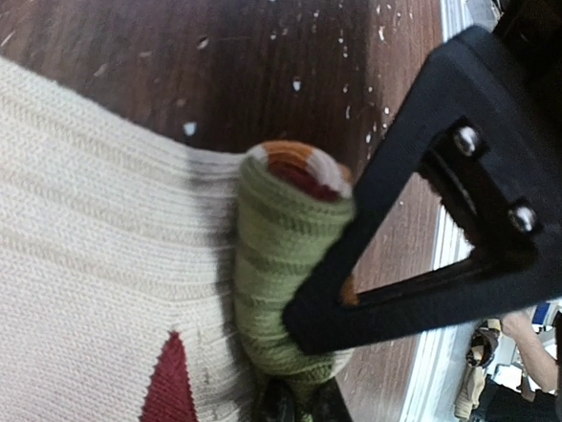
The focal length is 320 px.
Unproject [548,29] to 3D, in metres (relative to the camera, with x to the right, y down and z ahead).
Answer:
(0.055, -0.039, 0.044)

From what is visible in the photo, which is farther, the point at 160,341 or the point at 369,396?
the point at 369,396

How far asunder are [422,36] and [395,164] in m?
0.173

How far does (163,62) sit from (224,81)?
0.017m

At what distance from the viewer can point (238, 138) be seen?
0.271ft

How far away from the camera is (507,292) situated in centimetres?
5.7

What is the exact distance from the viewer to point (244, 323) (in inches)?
3.01

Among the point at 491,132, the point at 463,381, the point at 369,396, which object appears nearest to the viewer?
the point at 491,132

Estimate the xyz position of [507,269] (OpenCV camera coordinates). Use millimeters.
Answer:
(52, 13, 61)

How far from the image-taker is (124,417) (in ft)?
0.180

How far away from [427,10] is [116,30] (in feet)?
0.750

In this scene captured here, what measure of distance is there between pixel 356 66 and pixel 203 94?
77 millimetres

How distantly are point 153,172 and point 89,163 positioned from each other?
14 millimetres

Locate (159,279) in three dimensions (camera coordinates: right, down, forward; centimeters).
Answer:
(-2.6, 1.5, 6.5)

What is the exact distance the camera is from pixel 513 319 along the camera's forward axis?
594 millimetres

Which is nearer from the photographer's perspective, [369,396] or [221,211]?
[221,211]

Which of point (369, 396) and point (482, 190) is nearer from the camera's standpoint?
point (482, 190)

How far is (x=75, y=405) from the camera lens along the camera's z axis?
0.048 metres

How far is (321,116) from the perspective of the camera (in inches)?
4.23

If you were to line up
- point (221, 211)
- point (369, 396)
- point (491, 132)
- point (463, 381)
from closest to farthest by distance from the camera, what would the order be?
point (491, 132) → point (221, 211) → point (369, 396) → point (463, 381)

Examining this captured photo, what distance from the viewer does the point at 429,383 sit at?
0.846ft

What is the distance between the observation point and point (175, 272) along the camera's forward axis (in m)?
0.068

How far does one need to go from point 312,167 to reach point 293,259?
2.1 cm
